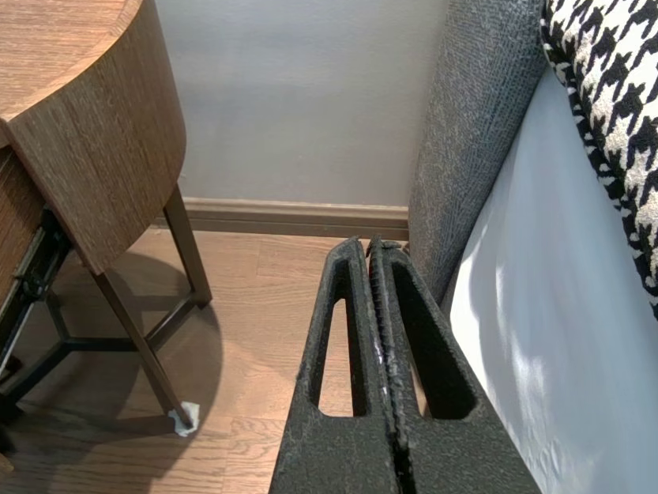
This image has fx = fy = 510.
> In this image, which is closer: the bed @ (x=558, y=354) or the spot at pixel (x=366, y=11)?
Going with the bed @ (x=558, y=354).
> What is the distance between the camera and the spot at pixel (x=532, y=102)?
About 36.1 centimetres from the camera.
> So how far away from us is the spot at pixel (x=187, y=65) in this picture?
Looks like 70.6 centimetres.
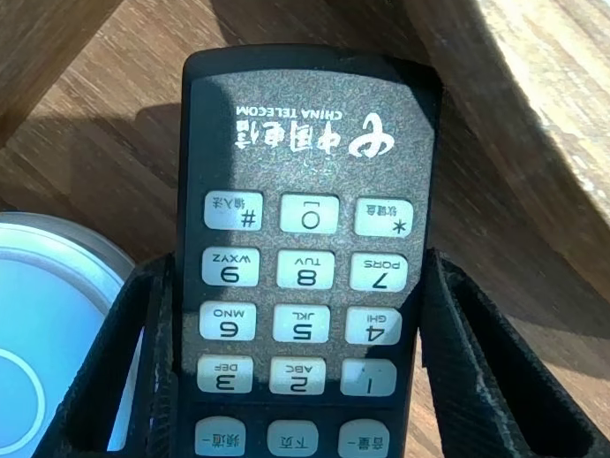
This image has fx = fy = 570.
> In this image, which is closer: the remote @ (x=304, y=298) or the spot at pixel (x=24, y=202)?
Going with the remote @ (x=304, y=298).
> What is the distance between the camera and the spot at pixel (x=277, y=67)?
About 8.9 centimetres from the camera.
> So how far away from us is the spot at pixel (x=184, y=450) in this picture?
Looks like 9.3 centimetres.
